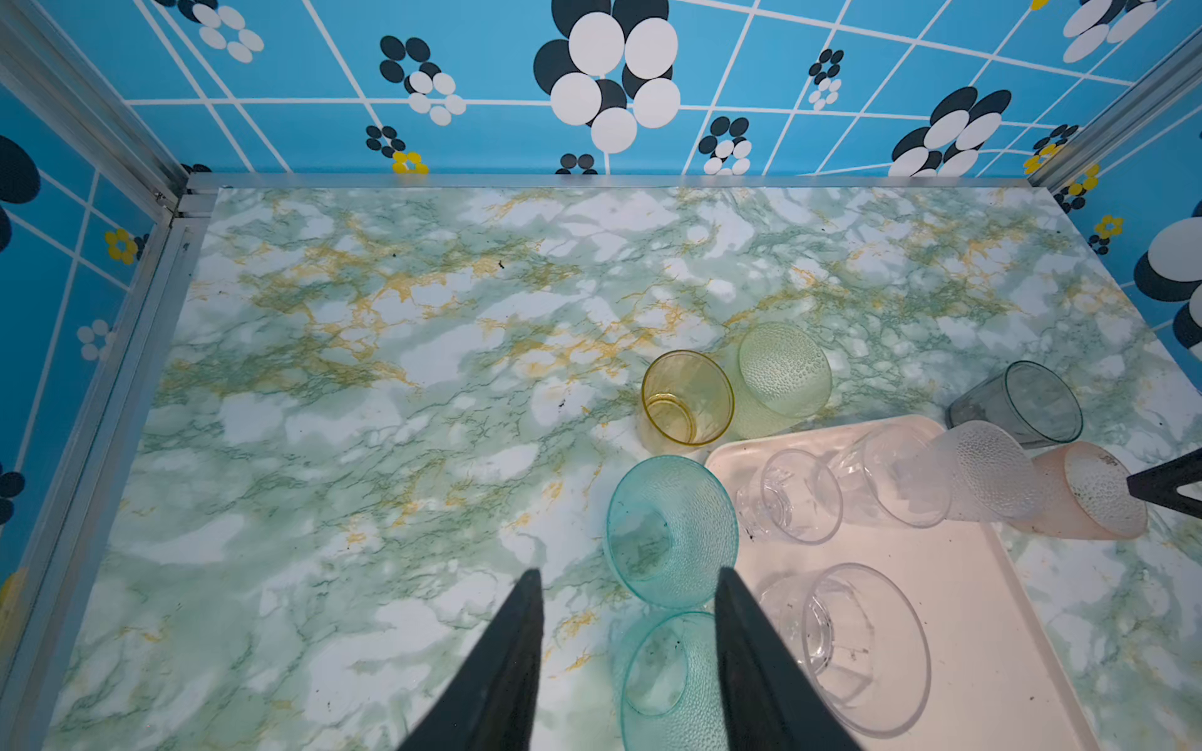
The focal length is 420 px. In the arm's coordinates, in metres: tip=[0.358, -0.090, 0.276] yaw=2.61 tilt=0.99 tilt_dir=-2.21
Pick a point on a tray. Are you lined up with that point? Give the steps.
Tray: pixel (1003, 699)
Going straight down, the gripper lands at: (567, 599)
Error right in the picture ≈ 0.349 m
Error up in the picture ≈ -0.070 m
Picture right, in the arm's axes = (cos(yaw), sin(yaw)) = (cos(2.61), sin(2.61)) = (-0.862, 0.507)
Picture up, in the arm's axes = (-sin(yaw), cos(yaw)) = (-0.507, -0.862)
Move = error right × picture right + error up × picture up = 0.349 × (-0.862, 0.507) + (-0.070) × (-0.507, -0.862) = (-0.265, 0.237) m
New position = tip + move = (0.358, -0.090) + (-0.265, 0.237) = (0.093, 0.147) m
Length of the move = √((-0.265)² + 0.237²) = 0.356 m
Lined up (within 0.02 m)? 0.356 ≥ 0.02, so no
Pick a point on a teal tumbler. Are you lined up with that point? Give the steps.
Teal tumbler: pixel (657, 536)
Going straight down, the gripper lands at: (567, 599)
Error right in the picture ≈ 0.072 m
Error up in the picture ≈ 0.043 m
Picture right, in the arm's axes = (cos(yaw), sin(yaw)) = (cos(2.61), sin(2.61)) = (-0.862, 0.507)
Picture up, in the arm's axes = (-sin(yaw), cos(yaw)) = (-0.507, -0.862)
Move = error right × picture right + error up × picture up = 0.072 × (-0.862, 0.507) + 0.043 × (-0.507, -0.862) = (-0.084, -0.001) m
New position = tip + move = (0.358, -0.090) + (-0.084, -0.001) = (0.274, -0.091) m
Length of the move = √((-0.084)² + (-0.001)²) = 0.084 m
Lined up (within 0.02 m)? 0.084 ≥ 0.02, so no
